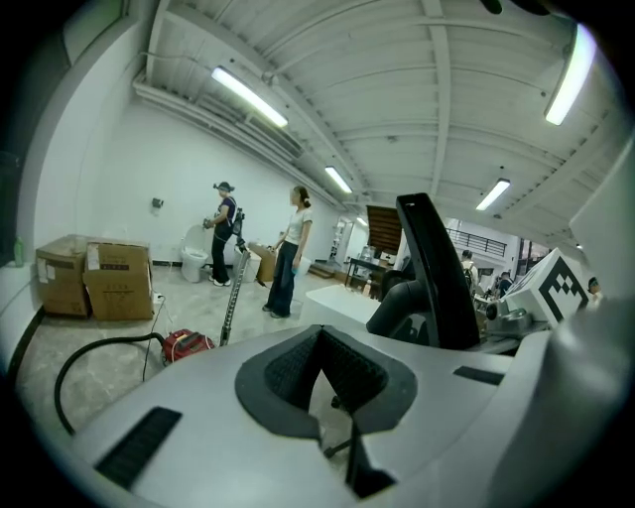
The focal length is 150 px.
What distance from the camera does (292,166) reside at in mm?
3040

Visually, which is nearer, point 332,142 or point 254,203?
point 332,142

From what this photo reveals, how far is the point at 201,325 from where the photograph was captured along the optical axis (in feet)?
3.678

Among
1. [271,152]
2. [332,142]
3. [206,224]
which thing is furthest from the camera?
[271,152]

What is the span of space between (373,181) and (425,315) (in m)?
3.981

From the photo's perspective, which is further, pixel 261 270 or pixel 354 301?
pixel 261 270

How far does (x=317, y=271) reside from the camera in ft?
14.995

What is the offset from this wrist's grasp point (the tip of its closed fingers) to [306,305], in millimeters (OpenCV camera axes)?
(-131, 417, 1173)

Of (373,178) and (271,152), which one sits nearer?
(271,152)

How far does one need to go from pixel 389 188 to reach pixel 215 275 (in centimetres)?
423.1

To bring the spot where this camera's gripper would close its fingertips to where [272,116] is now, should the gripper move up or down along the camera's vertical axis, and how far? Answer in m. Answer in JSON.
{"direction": "up", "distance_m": 1.864}

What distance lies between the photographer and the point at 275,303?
176.4 centimetres

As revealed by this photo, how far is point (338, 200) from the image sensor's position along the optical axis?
16.103ft

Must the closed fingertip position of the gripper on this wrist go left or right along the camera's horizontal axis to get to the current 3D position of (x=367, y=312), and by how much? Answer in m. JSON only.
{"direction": "right", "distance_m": 0.411}

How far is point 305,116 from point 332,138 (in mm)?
649

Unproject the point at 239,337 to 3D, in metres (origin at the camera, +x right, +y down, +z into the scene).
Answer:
(-0.747, 0.799, 1.189)

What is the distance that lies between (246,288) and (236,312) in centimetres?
76.0

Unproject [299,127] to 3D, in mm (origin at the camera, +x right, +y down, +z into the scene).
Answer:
(-356, -2133, 2119)

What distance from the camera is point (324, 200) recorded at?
5.007m

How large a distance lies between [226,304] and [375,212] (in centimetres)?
503.8

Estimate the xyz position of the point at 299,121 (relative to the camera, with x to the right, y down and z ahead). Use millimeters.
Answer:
(-337, -2116, 1965)

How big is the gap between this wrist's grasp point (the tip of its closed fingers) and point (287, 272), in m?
1.650

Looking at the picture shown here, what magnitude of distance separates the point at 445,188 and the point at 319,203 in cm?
357.4

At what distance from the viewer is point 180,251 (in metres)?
2.024

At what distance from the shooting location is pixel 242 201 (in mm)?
2784

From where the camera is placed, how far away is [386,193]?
12.785 feet

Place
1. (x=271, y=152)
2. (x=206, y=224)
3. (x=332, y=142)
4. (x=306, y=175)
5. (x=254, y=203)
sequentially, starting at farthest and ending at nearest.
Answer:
(x=306, y=175), (x=254, y=203), (x=271, y=152), (x=332, y=142), (x=206, y=224)
